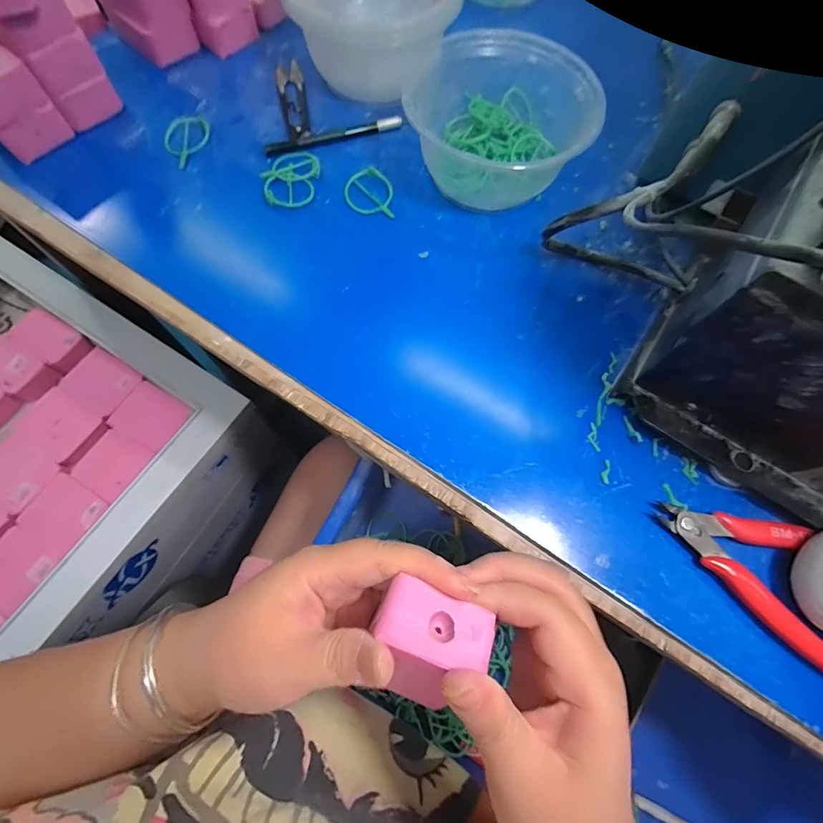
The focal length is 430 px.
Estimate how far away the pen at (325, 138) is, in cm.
34.7
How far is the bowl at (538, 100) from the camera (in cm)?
31.9
